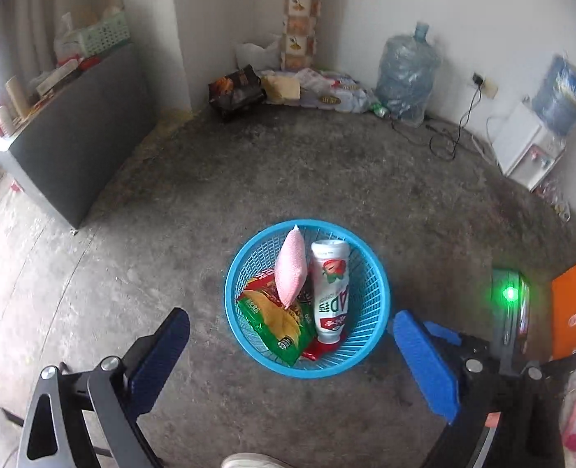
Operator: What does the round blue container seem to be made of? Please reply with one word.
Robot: Plastic
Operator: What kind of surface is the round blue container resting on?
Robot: A bare grey floor
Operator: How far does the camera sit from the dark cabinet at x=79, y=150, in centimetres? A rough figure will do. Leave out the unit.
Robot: 56
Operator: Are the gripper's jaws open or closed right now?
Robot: They are open
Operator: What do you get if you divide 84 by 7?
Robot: Dividing 84 by 7 gives 12.
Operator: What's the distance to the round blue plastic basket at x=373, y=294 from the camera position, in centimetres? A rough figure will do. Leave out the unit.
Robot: 39
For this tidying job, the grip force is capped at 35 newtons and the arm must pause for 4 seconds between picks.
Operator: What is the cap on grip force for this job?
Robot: 35 newtons
